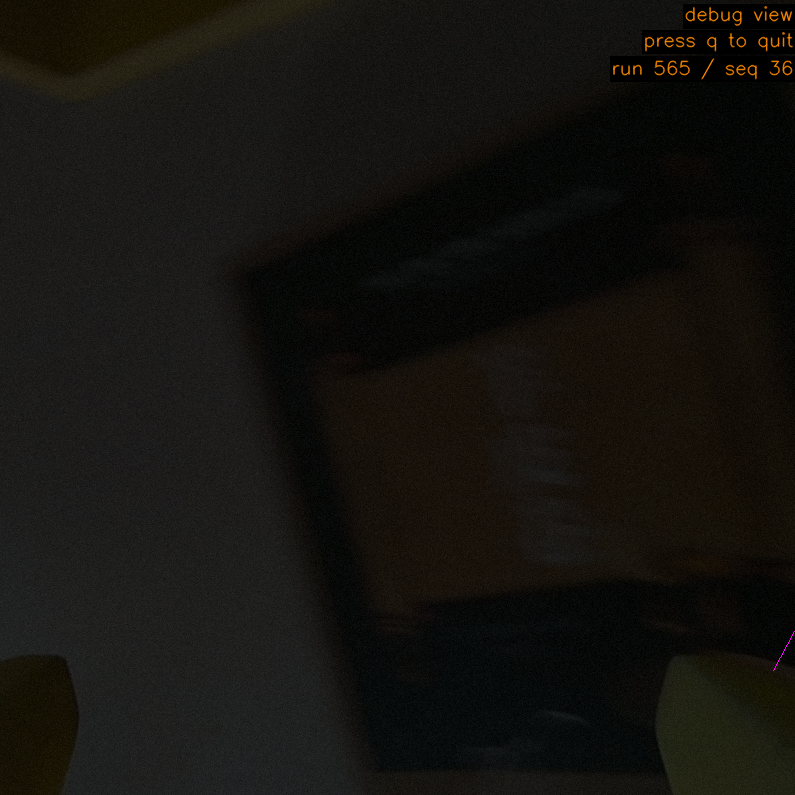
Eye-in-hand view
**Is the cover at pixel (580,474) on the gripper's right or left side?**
Right.

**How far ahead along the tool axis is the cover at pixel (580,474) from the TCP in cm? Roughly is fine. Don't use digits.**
Six centimetres.

